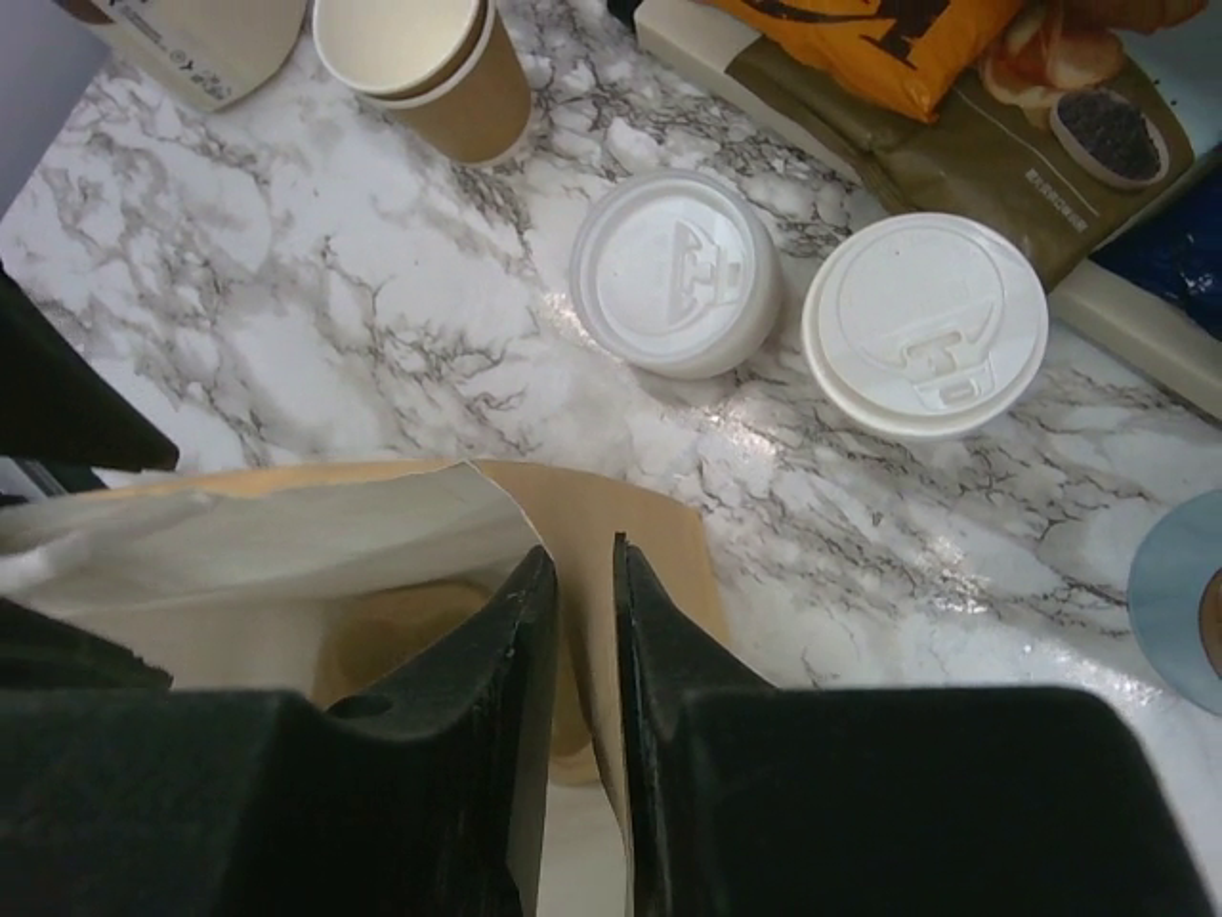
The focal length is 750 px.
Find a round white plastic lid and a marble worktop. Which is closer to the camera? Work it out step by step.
Round white plastic lid: at (925, 325), depth ≈ 28.0 cm
Marble worktop: at (287, 325), depth ≈ 47.0 cm
Comparison: 28.0 < 47.0
Answer: round white plastic lid
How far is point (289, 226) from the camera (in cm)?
47.8
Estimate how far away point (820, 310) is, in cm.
28.8
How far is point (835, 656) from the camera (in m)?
0.369
